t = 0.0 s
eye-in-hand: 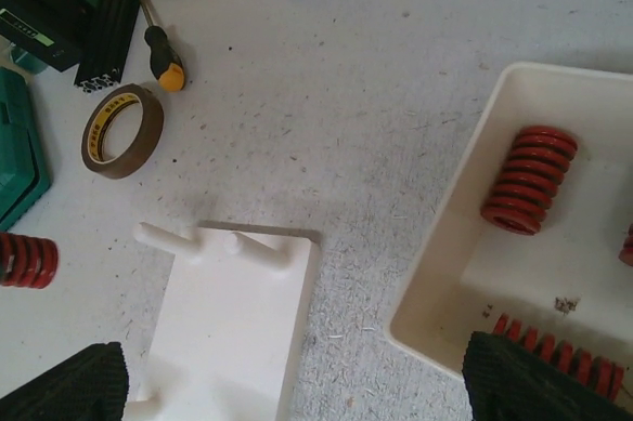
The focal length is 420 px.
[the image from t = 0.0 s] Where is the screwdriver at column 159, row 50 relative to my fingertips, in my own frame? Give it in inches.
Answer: left 5.2; up 1.2; forward 14.8
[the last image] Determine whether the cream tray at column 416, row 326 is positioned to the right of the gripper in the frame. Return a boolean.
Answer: True
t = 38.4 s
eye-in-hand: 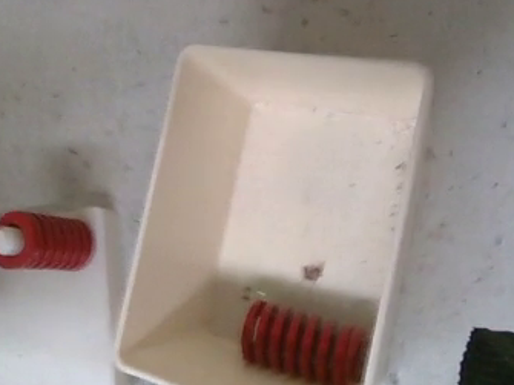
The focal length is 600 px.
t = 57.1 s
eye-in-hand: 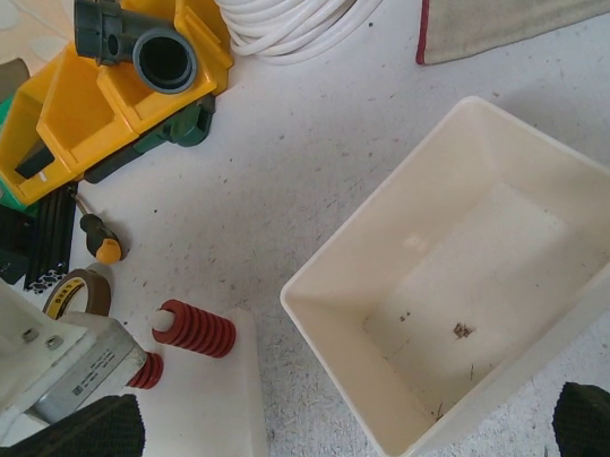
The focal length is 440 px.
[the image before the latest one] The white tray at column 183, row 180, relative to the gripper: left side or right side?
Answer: left
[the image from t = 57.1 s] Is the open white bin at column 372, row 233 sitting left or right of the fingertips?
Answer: right
